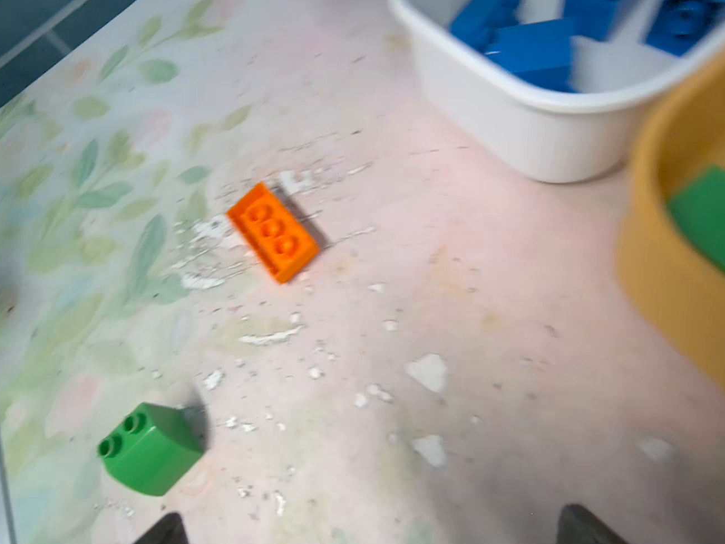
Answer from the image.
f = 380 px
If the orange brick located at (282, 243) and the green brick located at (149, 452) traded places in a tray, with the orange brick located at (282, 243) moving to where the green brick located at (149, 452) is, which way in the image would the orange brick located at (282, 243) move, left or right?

left

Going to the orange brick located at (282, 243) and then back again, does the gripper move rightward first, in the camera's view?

no

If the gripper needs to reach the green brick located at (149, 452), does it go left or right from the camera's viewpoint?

left

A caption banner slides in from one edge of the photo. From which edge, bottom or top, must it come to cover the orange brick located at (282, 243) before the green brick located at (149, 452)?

top

